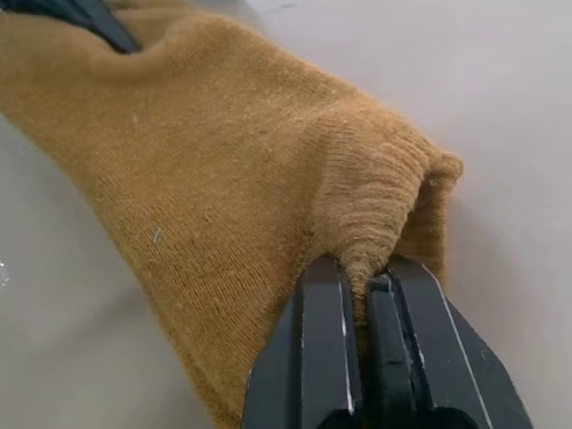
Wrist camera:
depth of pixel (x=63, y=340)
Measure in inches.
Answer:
Approx. 4.7 inches.
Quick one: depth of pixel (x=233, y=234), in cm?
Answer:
Approx. 11.0 centimetres.
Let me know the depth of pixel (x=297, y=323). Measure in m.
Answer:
Approx. 0.069 metres.
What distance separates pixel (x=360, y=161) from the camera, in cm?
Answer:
Approx. 9.8 centimetres.
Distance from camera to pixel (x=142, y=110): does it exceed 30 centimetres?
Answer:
No.
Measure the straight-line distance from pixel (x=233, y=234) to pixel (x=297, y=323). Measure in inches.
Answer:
Approx. 1.8 inches.
